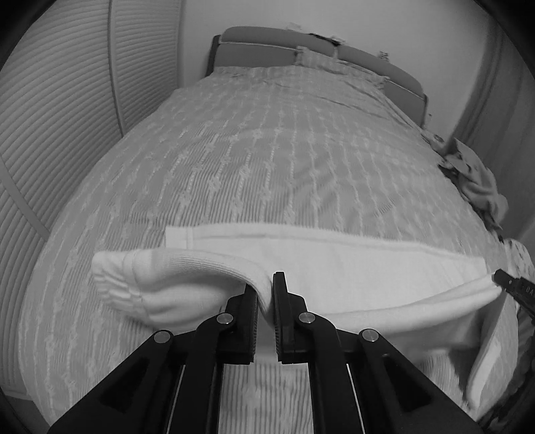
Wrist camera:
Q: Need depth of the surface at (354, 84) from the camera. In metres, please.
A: 0.932 m, roughly.
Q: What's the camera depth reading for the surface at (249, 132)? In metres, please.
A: That's 0.524 m.
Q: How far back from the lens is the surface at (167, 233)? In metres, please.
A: The surface at (167, 233) sits about 0.304 m away.
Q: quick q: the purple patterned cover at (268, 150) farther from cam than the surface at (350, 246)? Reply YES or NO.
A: YES
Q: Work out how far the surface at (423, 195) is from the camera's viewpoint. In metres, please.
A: Close to 0.495 m.
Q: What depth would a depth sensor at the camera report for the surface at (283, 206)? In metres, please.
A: About 0.379 m from the camera.
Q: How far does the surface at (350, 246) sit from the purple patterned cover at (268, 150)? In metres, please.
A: Approximately 0.298 m.
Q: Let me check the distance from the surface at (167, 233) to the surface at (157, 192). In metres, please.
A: About 0.113 m.
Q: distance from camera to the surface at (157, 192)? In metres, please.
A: It's roughly 0.364 m from the lens.
